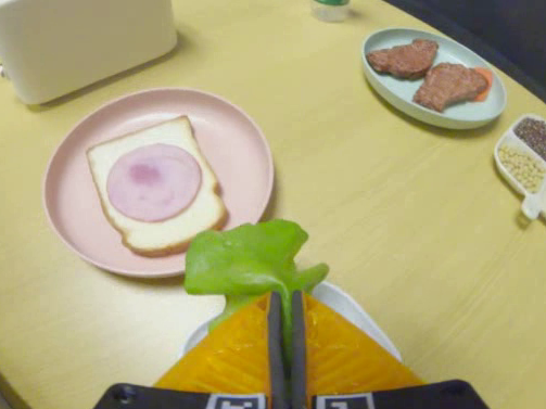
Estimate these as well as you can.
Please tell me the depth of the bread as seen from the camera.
25.8 cm

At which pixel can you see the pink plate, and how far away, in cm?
column 229, row 148, 31.3 cm

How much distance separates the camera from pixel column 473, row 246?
28.9 cm

